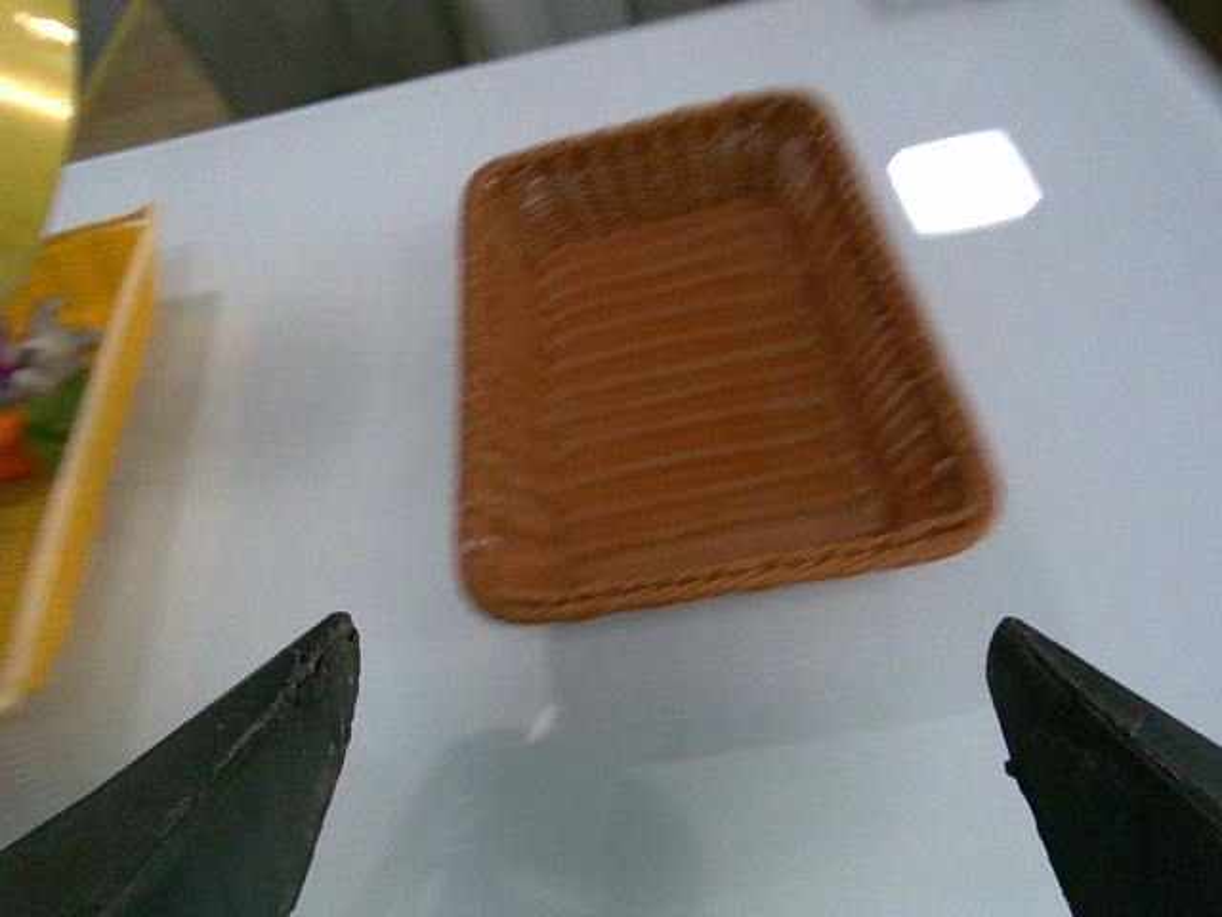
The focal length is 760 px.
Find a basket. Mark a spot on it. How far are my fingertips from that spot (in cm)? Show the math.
Where the fingertips would meet: pixel (670, 637), depth ≈ 10.0 cm
Basket: pixel (690, 365), depth ≈ 46.2 cm
Forward = object depth - fingertip depth = 46.2 - 10.0 = 36.2 cm
Right of the fingertips ≈ 4.0 cm
Down from the fingertips ≈ -8.4 cm
Straight-line distance = √(forward² + right² + down²) = √(36.2² + 4.0² + (-8.4)²) = 37.4 cm
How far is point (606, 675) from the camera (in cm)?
38.2
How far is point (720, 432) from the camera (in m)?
0.43
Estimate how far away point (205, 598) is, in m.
0.46
